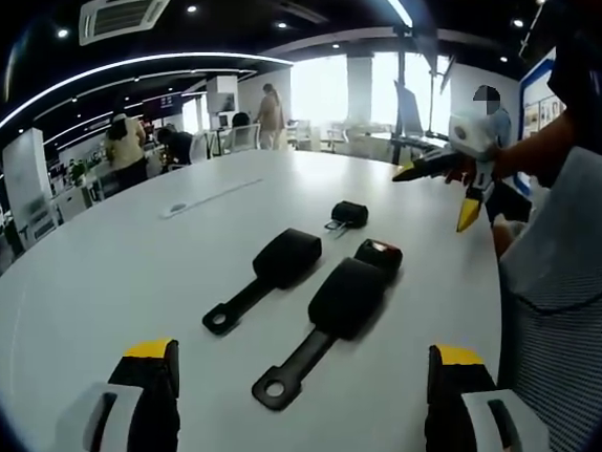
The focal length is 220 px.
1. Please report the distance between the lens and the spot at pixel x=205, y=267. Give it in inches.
~10.4 in.
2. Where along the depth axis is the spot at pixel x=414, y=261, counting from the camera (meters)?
~0.265 m.
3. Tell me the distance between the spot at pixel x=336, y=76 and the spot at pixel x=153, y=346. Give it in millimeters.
~4980 mm.
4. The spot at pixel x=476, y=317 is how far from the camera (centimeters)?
~17.1 cm.
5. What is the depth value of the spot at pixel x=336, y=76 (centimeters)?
~381.9 cm.
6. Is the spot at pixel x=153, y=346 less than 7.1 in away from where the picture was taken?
Yes.
